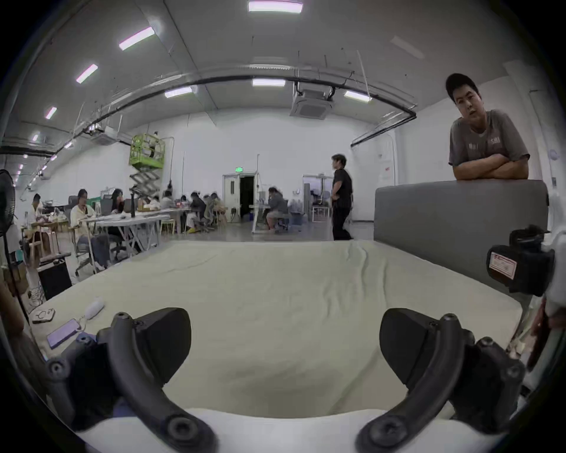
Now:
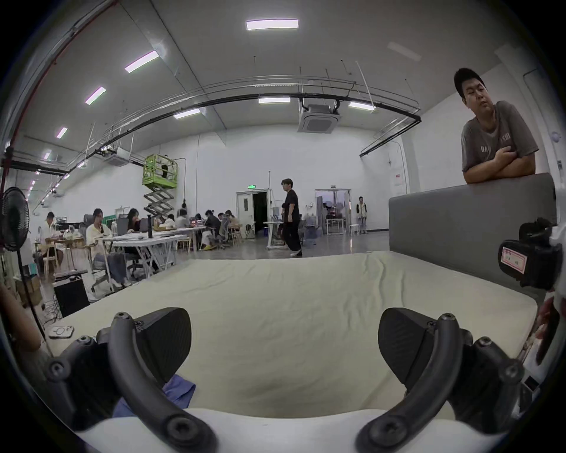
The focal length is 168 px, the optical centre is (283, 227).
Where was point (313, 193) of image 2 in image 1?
[301, 179]
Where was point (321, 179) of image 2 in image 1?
[310, 166]
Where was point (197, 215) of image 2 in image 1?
[183, 197]
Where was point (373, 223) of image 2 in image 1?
[359, 214]
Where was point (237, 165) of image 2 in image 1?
[226, 147]
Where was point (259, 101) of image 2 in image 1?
[253, 82]
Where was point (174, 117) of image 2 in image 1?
[165, 95]
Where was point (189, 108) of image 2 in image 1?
[180, 86]
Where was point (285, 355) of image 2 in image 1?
[263, 339]
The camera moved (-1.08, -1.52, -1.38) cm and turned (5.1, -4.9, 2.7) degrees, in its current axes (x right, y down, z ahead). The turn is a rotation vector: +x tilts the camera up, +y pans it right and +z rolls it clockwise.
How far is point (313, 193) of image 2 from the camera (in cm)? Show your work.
Same point in image 1: (301, 179)
Lens distortion: small
With the camera's turn undone = (301, 179) rotated by (-5.1, 4.9, -2.7) degrees = (313, 193)
Disparity in x = 313 - 313 = 0 px, too small to triangulate
Depth ≈ 711.4 cm
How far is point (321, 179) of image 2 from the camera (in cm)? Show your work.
Same point in image 1: (310, 166)
Lens distortion: small
With the camera's turn undone = (310, 166) rotated by (-5.1, 4.9, -2.7) degrees = (321, 180)
Disparity in y = 180 - 179 = 1 px, too small to triangulate
Depth ≈ 708.7 cm
